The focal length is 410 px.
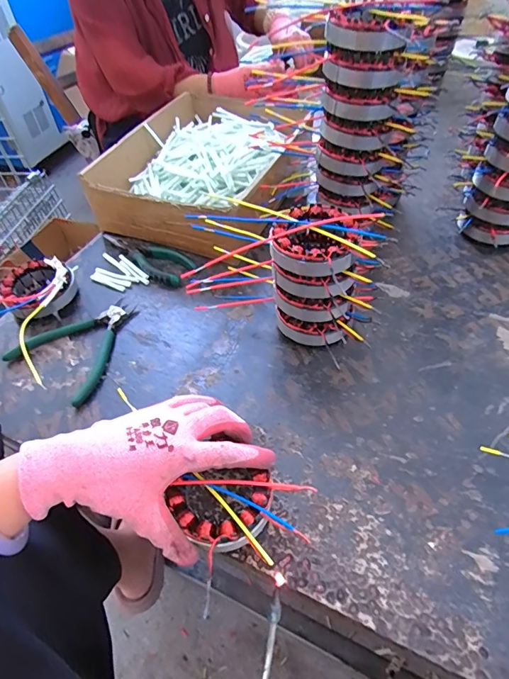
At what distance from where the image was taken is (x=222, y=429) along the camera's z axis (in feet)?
1.12

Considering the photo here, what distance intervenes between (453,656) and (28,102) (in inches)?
81.72

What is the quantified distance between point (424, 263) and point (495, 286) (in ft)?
0.30

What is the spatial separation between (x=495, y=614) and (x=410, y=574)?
59 millimetres

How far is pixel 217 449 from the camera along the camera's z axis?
31.8 cm

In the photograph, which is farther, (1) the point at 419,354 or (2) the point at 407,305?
(2) the point at 407,305

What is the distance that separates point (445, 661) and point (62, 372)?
423 mm

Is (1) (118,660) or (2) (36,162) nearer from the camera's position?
(1) (118,660)

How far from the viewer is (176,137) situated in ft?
2.24

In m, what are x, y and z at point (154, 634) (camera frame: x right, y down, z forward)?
(-0.186, 0.549, 0.769)

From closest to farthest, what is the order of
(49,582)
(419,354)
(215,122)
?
(49,582)
(419,354)
(215,122)

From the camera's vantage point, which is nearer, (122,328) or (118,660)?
(122,328)

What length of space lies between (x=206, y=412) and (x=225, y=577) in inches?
19.29

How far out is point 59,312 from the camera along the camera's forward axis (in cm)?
51.5

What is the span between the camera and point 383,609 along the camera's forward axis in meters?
0.30

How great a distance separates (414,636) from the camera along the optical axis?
28.9cm

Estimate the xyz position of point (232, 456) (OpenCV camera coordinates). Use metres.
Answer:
(-0.017, 0.090, 0.319)

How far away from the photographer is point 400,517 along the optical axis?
343 millimetres

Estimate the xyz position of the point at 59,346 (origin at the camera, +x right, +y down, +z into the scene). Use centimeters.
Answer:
(-22.8, 0.8, 48.4)

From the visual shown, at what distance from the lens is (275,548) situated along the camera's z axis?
331 millimetres

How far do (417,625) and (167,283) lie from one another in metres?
0.44

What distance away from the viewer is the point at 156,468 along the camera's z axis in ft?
0.97

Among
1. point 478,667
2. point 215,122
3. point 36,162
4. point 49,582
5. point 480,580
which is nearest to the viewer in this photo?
point 478,667
